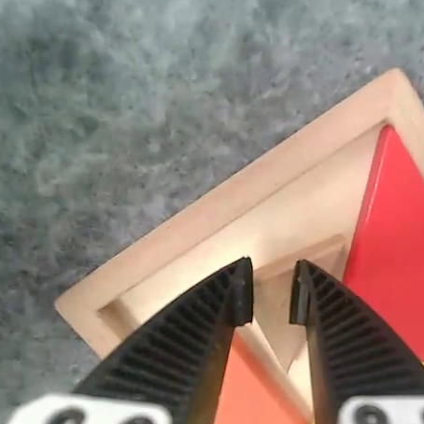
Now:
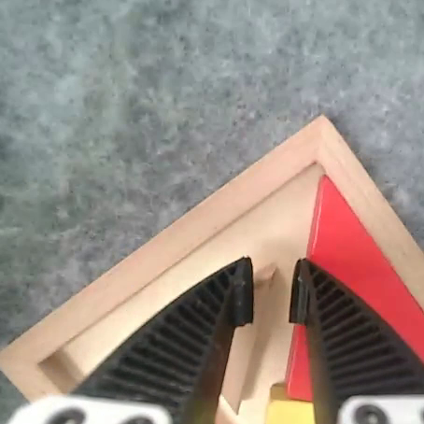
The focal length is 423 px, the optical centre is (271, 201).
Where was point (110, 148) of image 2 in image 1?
[215, 83]
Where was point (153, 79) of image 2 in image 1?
[272, 15]
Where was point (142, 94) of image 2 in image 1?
[259, 30]
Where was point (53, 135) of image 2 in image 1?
[155, 62]
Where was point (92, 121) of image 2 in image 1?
[200, 52]
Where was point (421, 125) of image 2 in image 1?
out of view
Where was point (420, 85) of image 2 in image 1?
out of view
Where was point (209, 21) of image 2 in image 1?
out of view
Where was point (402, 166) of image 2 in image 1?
out of view
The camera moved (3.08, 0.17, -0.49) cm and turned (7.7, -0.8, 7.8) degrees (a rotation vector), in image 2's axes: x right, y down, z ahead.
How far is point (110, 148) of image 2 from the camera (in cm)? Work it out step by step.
Same point in image 1: (215, 83)
Lens distortion: small
Without the rotation = (215, 83) rotated by (-7.7, 0.8, -7.8) degrees = (211, 150)
Shift in x = 211 − 110 = 101 px
Pixels from centre = 211 − 271 = -60 px
Depth = (focal length × move right − pixels from centre × move ahead) / shift = (423 × 3.08 − (-60) × (-0.49)) / 101 = (1302.84 − 29.4) / 101 = 1273.44 / 101 = 12.6 cm
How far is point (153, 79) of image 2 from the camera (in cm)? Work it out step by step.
Same point in image 1: (272, 15)
Lens distortion: small
Without the rotation = (272, 15) rotated by (-7.7, 0.8, -7.8) degrees = (257, 80)
Shift in x = 257 − 153 = 104 px
Pixels from centre = 257 − 271 = -14 px
Depth = (focal length × move right − pixels from centre × move ahead) / shift = (423 × 3.08 − (-14) × (-0.49)) / 104 = (1302.84 − 6.86) / 104 = 1295.98 / 104 = 12.5 cm
